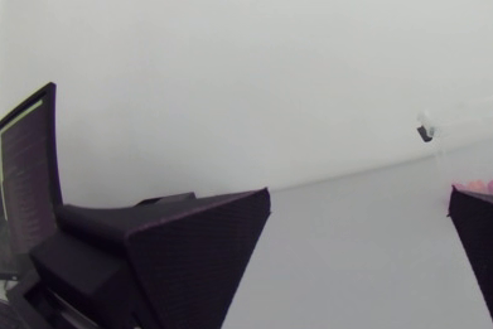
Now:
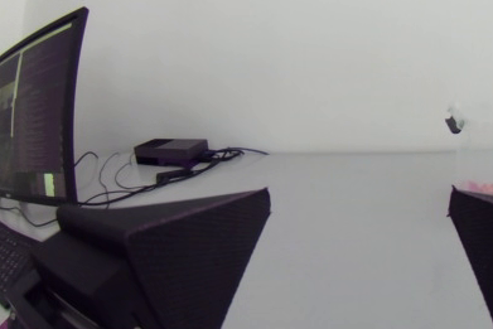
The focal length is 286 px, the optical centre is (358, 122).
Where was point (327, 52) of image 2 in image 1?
[294, 83]
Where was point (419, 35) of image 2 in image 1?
[380, 48]
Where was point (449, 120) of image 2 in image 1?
[420, 129]
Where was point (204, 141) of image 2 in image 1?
[192, 194]
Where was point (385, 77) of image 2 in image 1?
[355, 96]
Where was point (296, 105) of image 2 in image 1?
[275, 140]
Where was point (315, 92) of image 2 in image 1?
[291, 124]
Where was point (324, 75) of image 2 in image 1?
[296, 105]
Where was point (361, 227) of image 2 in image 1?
[360, 248]
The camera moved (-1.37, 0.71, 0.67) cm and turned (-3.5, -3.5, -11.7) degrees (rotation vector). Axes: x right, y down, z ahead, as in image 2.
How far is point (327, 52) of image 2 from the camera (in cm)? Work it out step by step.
Same point in image 1: (294, 83)
Lens distortion: small
Without the rotation = (294, 83) rotated by (3.5, 3.5, 11.7) degrees = (322, 55)
Disparity in x = 322 − 327 = -5 px, too small to triangulate
Estimated depth ≈ 75.9 cm
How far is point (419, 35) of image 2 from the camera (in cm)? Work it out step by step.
Same point in image 1: (380, 48)
Lens distortion: small
Without the rotation = (380, 48) rotated by (3.5, 3.5, 11.7) degrees = (415, 36)
Disparity in x = 415 − 419 = -4 px, too small to triangulate
Estimated depth ≈ 73.7 cm
